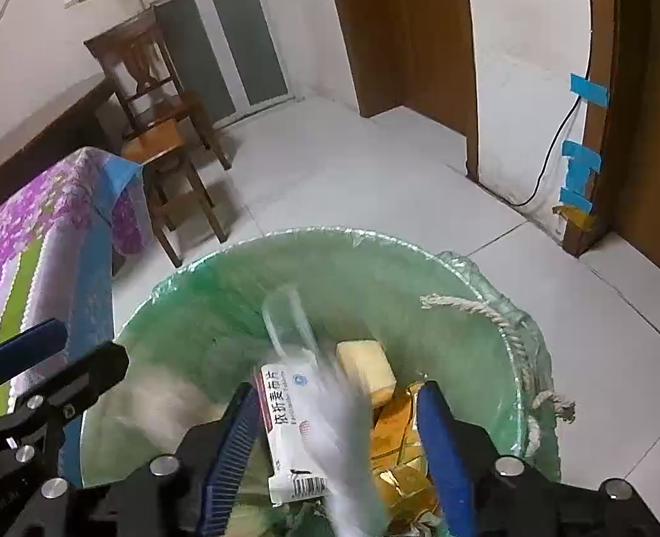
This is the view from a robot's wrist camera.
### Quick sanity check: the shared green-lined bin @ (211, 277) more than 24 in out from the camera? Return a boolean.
False

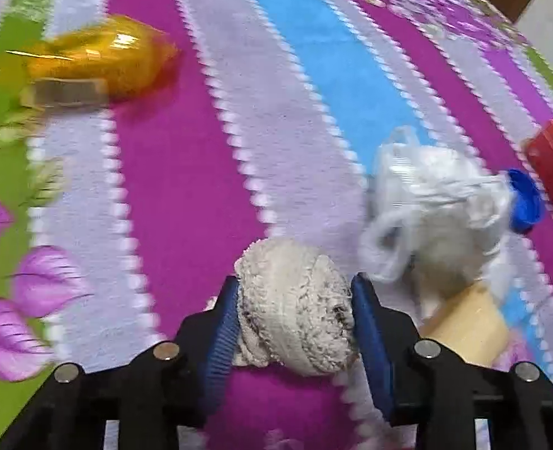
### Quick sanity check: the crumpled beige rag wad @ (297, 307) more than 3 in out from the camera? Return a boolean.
True

